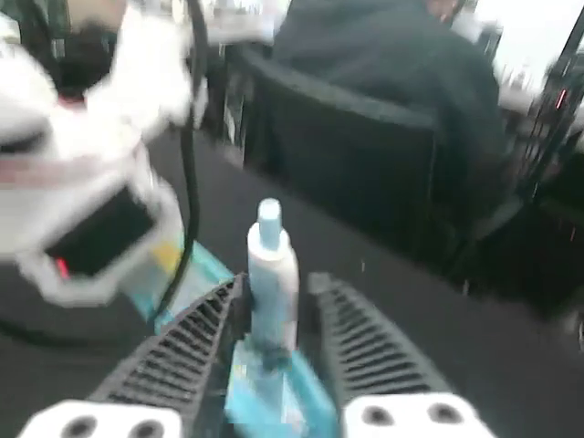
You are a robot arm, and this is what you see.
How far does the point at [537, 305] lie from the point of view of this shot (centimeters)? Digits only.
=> 139.3
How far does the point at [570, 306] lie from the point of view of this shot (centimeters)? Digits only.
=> 135.5
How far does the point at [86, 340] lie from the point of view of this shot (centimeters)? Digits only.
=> 34.5
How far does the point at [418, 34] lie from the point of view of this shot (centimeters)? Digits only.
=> 55.3
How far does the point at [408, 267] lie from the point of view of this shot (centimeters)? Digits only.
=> 50.1
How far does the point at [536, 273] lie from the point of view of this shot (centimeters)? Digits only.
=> 133.4
